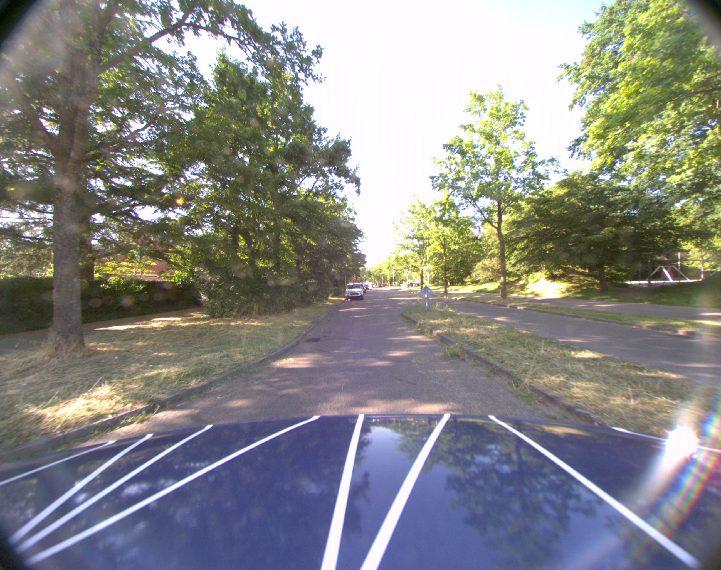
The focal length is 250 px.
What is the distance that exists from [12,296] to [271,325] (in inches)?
423

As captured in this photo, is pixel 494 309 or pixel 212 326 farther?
pixel 494 309

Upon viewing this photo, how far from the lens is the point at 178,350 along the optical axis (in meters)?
6.42

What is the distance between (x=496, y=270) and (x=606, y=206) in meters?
19.2

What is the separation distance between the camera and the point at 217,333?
331 inches

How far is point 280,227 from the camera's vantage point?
10459mm

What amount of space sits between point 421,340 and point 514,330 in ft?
11.5

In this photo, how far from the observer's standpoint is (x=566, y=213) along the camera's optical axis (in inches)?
727

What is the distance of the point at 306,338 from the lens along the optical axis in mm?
8216

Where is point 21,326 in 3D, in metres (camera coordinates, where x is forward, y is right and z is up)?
(10.11, -13.59, -1.53)

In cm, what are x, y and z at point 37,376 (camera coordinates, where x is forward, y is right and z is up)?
(448, -574, -156)

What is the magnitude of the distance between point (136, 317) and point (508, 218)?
90.0 ft

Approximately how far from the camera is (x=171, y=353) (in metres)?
6.09

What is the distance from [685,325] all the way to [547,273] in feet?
59.1

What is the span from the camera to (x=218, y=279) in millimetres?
10638

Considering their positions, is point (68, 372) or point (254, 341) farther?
point (254, 341)

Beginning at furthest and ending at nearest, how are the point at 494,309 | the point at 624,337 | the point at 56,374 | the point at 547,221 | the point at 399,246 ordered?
1. the point at 399,246
2. the point at 547,221
3. the point at 494,309
4. the point at 624,337
5. the point at 56,374

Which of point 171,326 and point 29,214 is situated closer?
point 29,214

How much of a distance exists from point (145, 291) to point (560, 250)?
28.1m

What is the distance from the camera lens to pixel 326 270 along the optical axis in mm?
19839

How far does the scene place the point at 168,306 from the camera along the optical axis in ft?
58.6

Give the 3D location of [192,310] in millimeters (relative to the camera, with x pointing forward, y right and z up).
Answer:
(18097, -12108, -1608)

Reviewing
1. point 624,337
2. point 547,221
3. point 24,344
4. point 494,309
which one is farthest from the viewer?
point 547,221
